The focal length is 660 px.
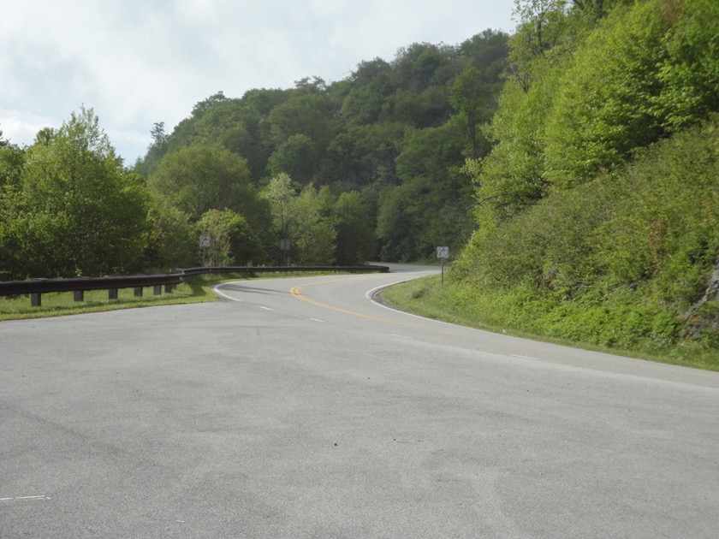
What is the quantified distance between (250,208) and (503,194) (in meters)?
47.5

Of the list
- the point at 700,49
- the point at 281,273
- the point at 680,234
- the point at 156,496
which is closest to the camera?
the point at 156,496

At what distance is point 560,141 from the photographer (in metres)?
29.8

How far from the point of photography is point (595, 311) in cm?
1906

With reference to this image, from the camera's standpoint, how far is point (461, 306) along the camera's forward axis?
88.7 feet

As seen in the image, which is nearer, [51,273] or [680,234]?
[680,234]

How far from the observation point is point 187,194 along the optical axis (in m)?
76.2

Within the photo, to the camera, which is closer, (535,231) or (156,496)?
(156,496)

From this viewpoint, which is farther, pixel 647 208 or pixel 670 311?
pixel 647 208

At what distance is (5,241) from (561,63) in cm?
3378

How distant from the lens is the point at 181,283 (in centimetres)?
3247

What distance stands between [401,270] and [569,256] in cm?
5072

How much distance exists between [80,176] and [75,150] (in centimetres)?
188

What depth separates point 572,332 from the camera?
18875 millimetres

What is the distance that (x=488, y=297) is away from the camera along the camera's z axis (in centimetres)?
2598

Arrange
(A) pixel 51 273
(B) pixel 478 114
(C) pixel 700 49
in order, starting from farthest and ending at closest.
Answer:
(B) pixel 478 114, (A) pixel 51 273, (C) pixel 700 49

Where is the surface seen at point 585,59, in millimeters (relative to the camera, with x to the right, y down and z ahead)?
(9680, -8985, 28422)

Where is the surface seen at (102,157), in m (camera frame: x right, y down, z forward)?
(-17.34, -7.53, 44.81)

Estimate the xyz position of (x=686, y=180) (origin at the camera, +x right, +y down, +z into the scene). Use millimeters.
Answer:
(9889, -2702, 20078)

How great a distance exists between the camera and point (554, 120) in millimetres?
30062

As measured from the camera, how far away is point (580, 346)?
53.8 ft

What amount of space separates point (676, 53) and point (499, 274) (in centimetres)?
1042

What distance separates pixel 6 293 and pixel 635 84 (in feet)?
76.4
